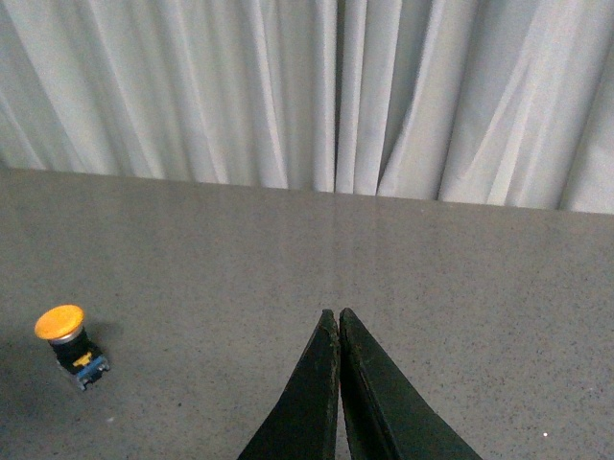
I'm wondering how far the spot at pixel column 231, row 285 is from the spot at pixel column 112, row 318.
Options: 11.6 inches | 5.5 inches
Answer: 5.5 inches
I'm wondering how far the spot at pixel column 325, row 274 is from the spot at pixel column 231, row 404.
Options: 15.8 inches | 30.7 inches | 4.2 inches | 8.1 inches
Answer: 8.1 inches
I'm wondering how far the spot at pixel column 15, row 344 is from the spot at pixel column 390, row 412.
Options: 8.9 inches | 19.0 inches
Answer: 19.0 inches
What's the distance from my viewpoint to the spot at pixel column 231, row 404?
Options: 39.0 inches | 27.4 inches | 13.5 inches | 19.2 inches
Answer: 13.5 inches
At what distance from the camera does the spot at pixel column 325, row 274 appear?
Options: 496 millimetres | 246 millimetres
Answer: 496 millimetres
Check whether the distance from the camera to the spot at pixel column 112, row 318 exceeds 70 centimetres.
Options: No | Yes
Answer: No
